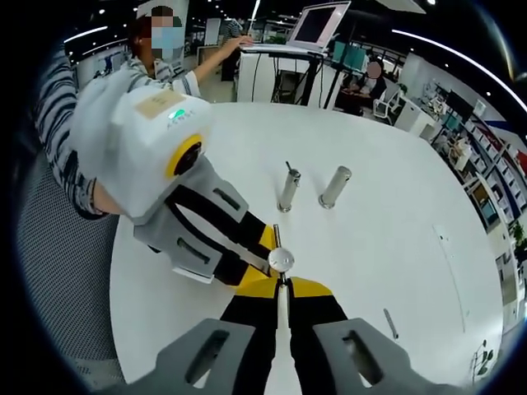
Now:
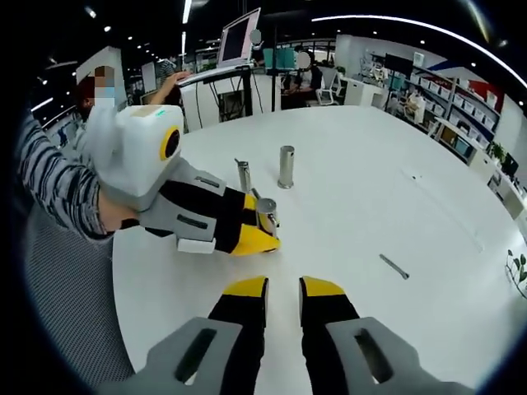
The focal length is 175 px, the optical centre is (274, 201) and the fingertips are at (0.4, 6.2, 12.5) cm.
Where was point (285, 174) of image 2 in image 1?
[331, 193]
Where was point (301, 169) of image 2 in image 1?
[347, 192]
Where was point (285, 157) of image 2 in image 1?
[338, 179]
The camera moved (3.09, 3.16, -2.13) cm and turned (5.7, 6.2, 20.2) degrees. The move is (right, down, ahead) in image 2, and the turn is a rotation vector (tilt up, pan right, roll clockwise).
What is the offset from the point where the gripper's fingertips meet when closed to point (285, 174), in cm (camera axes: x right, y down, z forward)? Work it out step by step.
Match in image 1: (331, 193)
Lens distortion: too large to triangulate
Estimated depth ≈ 25.2 cm
Right of the camera = (x − centre x) × depth ÷ focal length = (285 − 274) × 25.2 ÷ 175 = 1.6 cm
Down from the camera = (y − centre y) × depth ÷ focal length = (174 − 201) × 25.2 ÷ 175 = -3.9 cm
Offset = (right, down, depth) − fingertips = (1.6, -3.9, 25.2) − (0.4, 6.2, 12.5) = (1.2, -10.1, 12.7) cm
Between the fingers? no
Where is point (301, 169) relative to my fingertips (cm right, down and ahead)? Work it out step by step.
Match in image 1: (347, 192)
Lens distortion: too large to triangulate
Estimated depth ≈ 30.2 cm
Right of the camera ≈ 4.9 cm
Down from the camera ≈ -5.5 cm
Offset = (right, down, depth) − fingertips = (4.9, -5.5, 30.2) − (0.4, 6.2, 12.5) = (4.5, -11.7, 17.7) cm
Between the fingers? no
